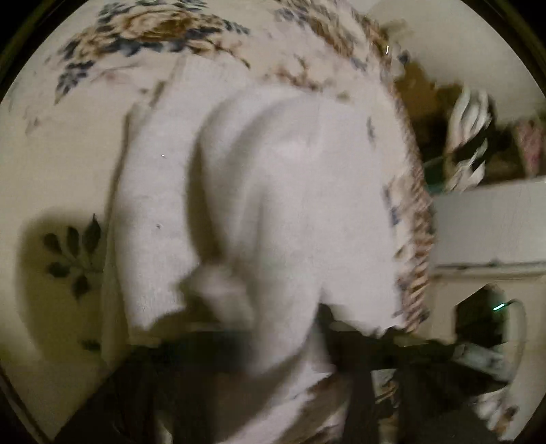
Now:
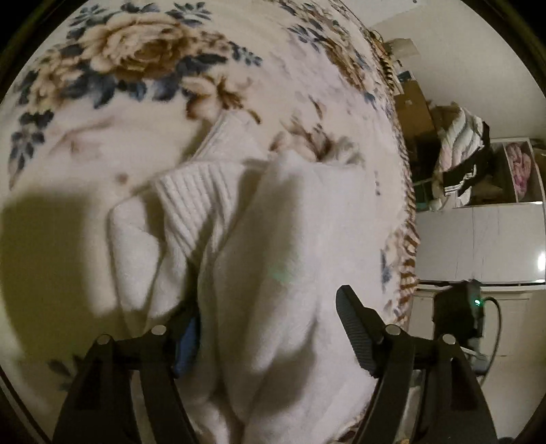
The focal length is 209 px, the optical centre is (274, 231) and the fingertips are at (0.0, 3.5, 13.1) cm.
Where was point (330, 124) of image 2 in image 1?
[316, 74]
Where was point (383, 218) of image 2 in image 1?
[383, 161]
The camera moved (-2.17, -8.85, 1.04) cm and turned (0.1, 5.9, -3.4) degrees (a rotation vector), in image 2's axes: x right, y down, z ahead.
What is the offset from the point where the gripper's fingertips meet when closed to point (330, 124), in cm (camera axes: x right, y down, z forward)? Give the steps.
Match in image 1: (316, 74)
Lens distortion: too large to triangulate
Depth ≈ 23.0 cm
Right of the camera ≈ 7.1 cm
Down from the camera ≈ -13.4 cm
From the fingertips = (right, down, depth) − fingertips = (7.1, -13.4, 23.0) − (0.0, 3.5, 13.1) = (7.1, -16.9, 9.9) cm
Between the fingers? no
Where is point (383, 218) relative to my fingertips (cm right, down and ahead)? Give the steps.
Match in image 1: (383, 161)
Lens distortion: too large to triangulate
Depth ≈ 30.3 cm
Right of the camera ≈ 17.5 cm
Down from the camera ≈ -2.1 cm
From the fingertips = (right, down, depth) − fingertips = (17.5, -2.1, 30.3) − (0.0, 3.5, 13.1) = (17.5, -5.6, 17.2) cm
Between the fingers? no
